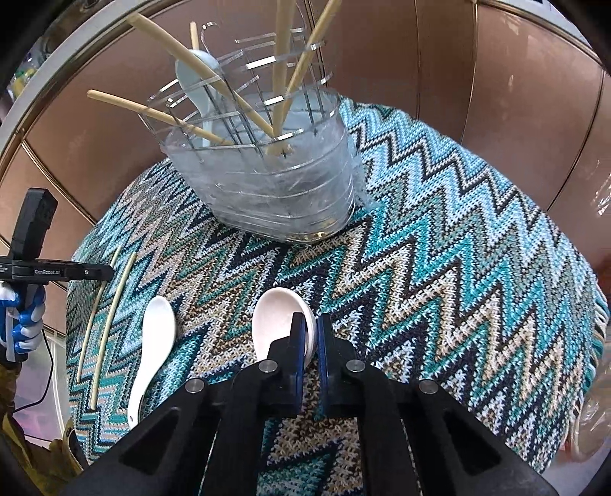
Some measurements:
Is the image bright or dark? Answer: Bright
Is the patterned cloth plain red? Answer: No, it has a multicolored zigzag pattern.
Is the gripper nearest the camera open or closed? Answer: Nearly closed
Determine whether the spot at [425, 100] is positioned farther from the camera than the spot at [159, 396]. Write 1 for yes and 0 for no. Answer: 1
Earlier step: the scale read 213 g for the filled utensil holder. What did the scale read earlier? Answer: 213 g
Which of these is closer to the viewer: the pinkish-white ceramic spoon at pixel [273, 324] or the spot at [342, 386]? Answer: The spot at [342, 386]
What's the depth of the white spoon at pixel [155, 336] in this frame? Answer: 6.0 inches
